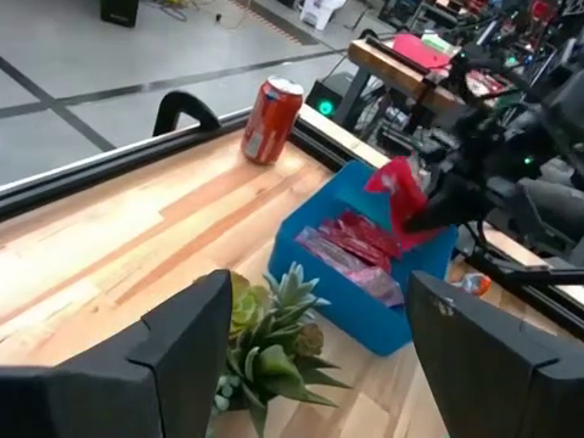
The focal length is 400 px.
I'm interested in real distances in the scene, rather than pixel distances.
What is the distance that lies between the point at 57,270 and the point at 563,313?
0.70 m

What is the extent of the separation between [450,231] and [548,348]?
53.3cm

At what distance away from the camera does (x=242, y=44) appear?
145.18 inches

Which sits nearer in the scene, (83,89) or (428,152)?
(428,152)

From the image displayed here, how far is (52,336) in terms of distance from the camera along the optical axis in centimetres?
30.9

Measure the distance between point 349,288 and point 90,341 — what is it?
240mm

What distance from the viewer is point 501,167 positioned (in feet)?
1.30

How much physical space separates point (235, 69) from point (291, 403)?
320.8 centimetres

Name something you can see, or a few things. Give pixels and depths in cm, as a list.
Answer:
- blue tray [355, 299]: 40.4 cm

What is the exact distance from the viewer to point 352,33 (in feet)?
17.53

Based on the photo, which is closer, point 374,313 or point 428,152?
point 374,313

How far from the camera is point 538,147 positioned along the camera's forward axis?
38.8 centimetres

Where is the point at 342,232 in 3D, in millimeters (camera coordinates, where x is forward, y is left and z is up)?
(540, -69, -19)

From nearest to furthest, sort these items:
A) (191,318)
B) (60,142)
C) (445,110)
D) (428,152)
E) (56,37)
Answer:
(191,318)
(428,152)
(445,110)
(60,142)
(56,37)

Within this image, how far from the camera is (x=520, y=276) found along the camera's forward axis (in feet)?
2.02

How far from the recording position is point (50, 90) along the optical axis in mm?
2045

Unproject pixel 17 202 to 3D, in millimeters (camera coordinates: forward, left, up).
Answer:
(374, 265, 16)

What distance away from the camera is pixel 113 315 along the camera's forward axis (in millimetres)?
342
